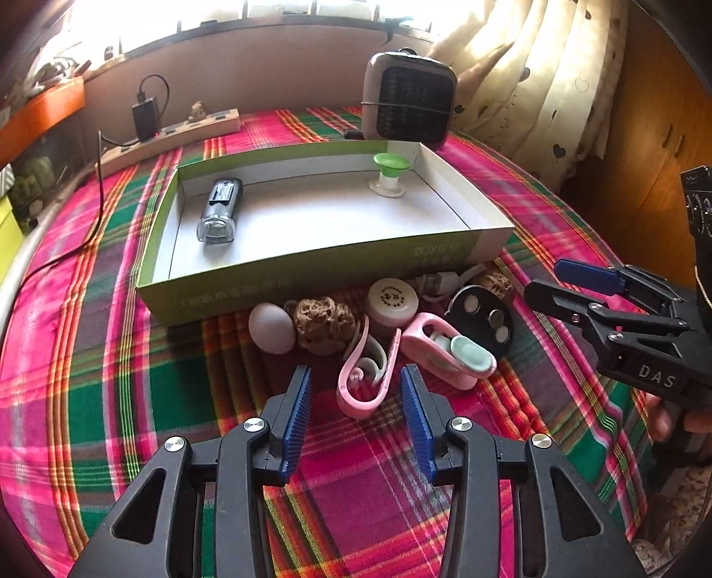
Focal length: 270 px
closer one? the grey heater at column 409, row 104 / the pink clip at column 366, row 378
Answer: The pink clip is nearer the lens.
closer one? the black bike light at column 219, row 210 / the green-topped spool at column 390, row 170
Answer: The black bike light is nearer the lens.
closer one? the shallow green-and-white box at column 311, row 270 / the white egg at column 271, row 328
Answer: The white egg is nearer the lens.
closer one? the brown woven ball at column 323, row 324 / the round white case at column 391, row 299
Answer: The brown woven ball is nearer the lens.
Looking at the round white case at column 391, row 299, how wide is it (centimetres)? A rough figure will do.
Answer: 3 centimetres or so.
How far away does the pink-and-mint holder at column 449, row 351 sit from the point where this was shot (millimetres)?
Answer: It's 122 millimetres away.
